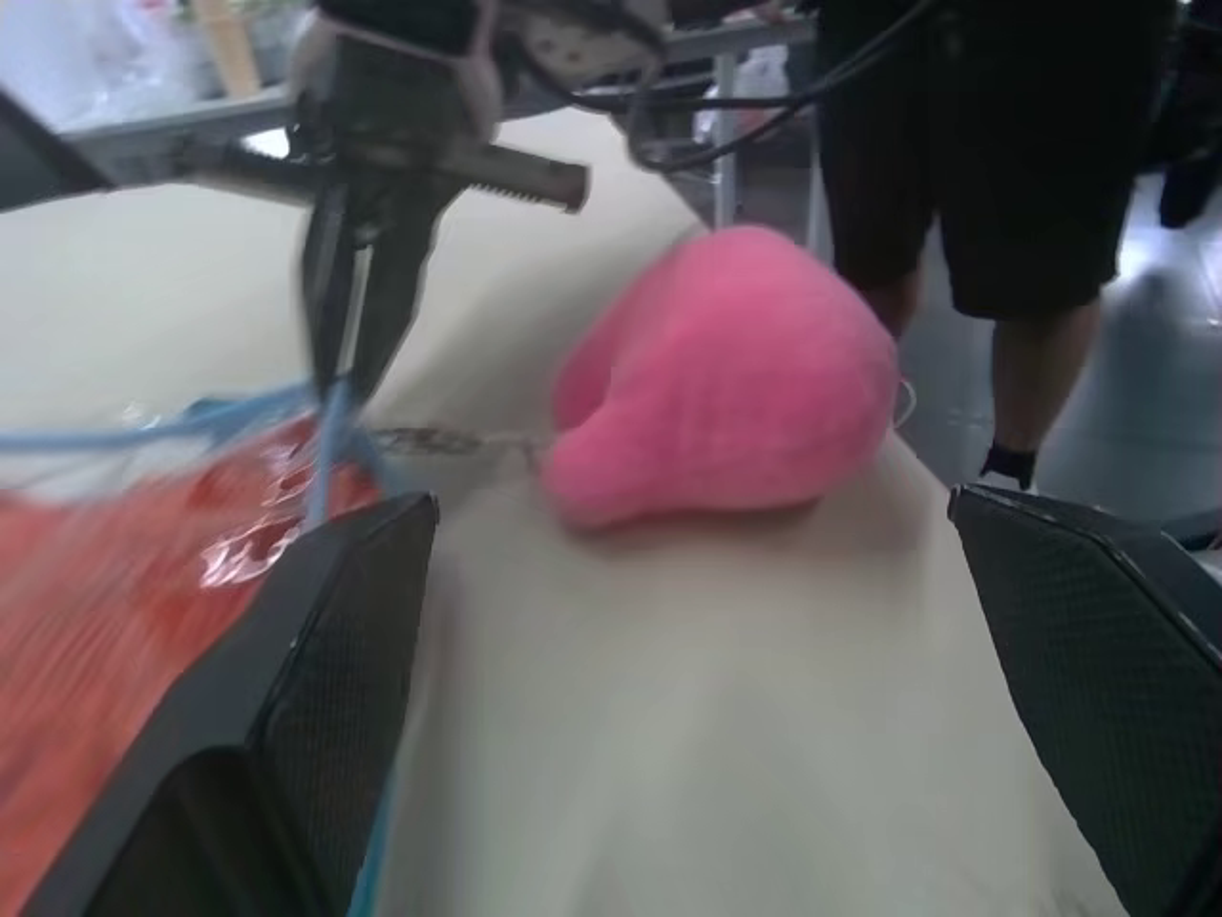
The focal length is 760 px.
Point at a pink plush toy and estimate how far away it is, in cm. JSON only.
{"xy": [736, 383], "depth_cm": 17.7}
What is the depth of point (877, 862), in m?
0.129
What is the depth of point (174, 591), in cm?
17.6
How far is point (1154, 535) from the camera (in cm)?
7.3
